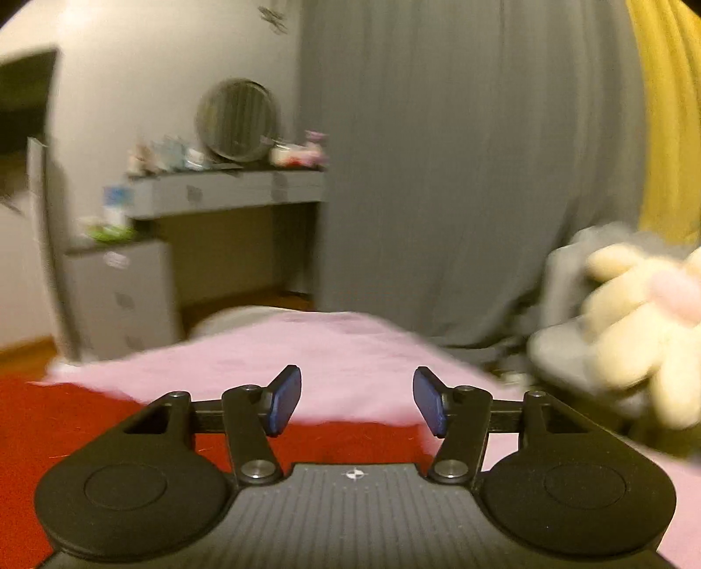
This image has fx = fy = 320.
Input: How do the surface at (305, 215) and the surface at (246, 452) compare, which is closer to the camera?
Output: Between the surface at (305, 215) and the surface at (246, 452), the one that comes first in depth is the surface at (246, 452).
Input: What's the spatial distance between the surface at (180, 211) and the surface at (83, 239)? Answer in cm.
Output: Measured in 3D, the distance from the surface at (180, 211) to the surface at (83, 239) is 49.8 centimetres.
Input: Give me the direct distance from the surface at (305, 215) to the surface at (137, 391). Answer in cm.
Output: As the crow flies, the surface at (305, 215) to the surface at (137, 391) is 148.4 centimetres.
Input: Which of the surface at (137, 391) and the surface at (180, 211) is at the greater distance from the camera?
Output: Checking the surface at (137, 391) against the surface at (180, 211), the farther from the camera turns out to be the surface at (180, 211).
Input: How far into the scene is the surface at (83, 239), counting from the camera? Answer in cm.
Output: The surface at (83, 239) lies at roughly 102.9 centimetres from the camera.
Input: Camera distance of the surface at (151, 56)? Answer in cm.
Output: The surface at (151, 56) is at a depth of 102.5 centimetres.
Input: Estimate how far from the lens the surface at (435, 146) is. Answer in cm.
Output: From the viewpoint of this photo, the surface at (435, 146) is 103.3 centimetres away.
